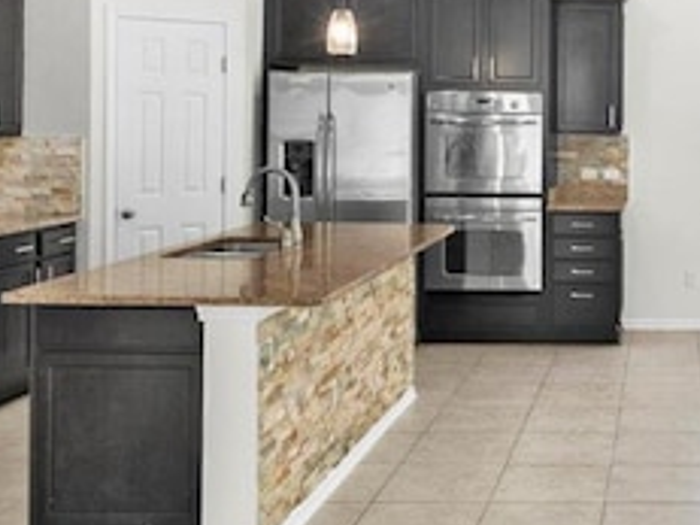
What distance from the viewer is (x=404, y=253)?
14.6ft

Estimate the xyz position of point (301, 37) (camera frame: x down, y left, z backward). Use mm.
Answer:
(-1372, 284, -7256)

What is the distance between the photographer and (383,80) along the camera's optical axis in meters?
6.95

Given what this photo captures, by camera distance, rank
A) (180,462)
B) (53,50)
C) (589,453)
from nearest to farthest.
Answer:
(180,462), (589,453), (53,50)

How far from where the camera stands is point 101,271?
13.7 ft

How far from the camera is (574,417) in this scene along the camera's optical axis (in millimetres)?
5432

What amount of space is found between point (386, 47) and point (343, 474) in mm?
3320

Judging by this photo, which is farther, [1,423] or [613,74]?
[613,74]

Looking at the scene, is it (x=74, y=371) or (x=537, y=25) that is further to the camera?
(x=537, y=25)

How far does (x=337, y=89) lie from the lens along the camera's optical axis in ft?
22.9

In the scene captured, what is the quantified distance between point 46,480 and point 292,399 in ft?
2.55

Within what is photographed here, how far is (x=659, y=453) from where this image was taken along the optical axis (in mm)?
4788

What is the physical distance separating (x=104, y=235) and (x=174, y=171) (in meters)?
0.51

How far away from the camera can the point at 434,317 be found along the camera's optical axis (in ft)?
23.7

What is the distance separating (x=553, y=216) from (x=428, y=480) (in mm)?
2901

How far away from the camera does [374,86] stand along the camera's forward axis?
6955 millimetres

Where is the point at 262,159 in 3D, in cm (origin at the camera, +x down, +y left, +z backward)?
(-62, 51, -719)

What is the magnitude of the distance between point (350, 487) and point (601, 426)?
4.40ft

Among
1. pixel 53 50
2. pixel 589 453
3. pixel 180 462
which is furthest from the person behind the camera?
pixel 53 50

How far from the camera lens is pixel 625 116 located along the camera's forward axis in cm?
748

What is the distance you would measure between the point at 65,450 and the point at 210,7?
3.58 metres

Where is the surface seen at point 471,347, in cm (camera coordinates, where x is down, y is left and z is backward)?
(51, -74, -715)

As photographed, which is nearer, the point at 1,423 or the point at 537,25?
the point at 1,423
